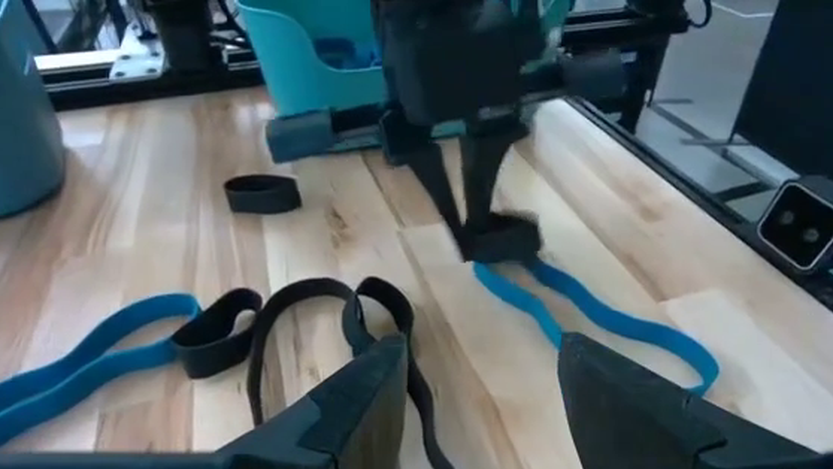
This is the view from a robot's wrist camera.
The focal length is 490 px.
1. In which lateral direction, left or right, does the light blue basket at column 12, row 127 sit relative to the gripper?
left
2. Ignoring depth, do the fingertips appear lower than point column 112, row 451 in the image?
no
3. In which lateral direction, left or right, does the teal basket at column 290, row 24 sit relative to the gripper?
left
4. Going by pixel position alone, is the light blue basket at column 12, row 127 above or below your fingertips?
above
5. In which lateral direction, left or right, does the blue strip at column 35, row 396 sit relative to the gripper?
left
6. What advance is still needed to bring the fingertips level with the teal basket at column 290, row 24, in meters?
0.279 meters
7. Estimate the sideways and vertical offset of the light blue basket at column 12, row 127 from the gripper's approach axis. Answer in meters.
0.310 meters to the left, 0.037 meters up
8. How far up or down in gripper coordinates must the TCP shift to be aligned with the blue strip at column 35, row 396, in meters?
0.083 meters down
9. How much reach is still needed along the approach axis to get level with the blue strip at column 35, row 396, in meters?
0.105 meters
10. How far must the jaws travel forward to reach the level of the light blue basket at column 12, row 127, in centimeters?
24.7 centimeters
